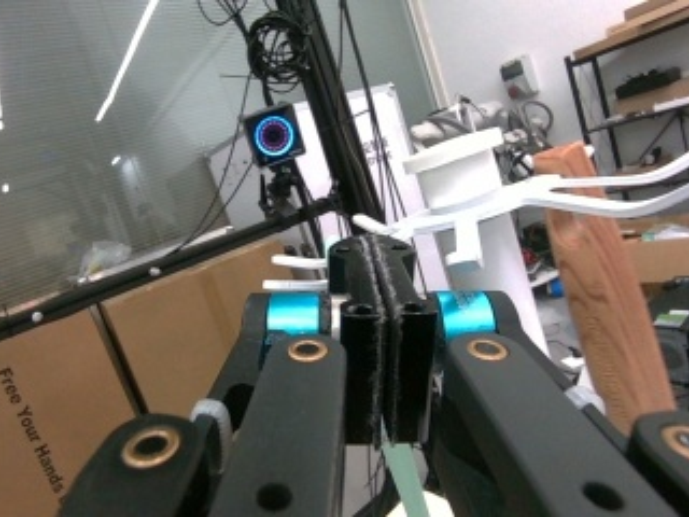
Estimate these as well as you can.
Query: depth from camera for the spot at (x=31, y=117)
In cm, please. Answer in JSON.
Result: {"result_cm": 226.1}
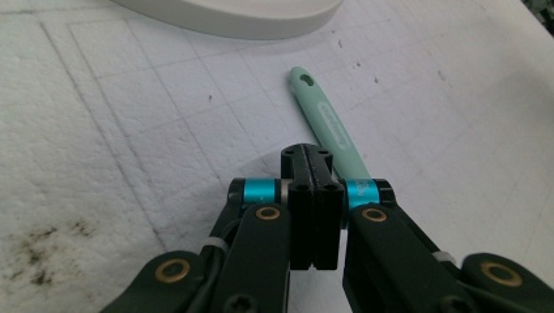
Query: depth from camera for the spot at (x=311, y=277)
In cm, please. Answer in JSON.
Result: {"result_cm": 9.9}
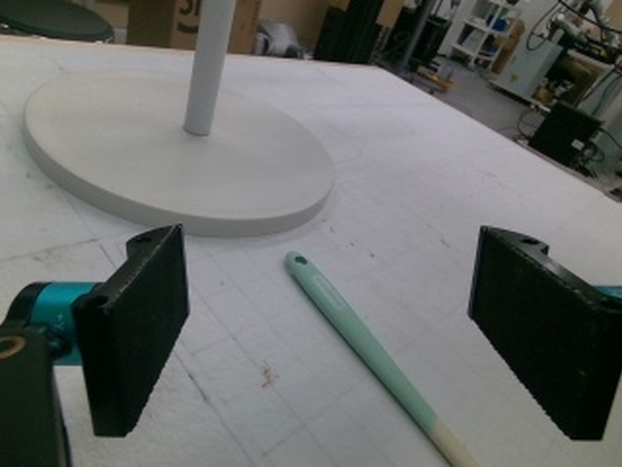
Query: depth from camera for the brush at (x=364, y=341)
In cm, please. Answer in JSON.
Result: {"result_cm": 19.7}
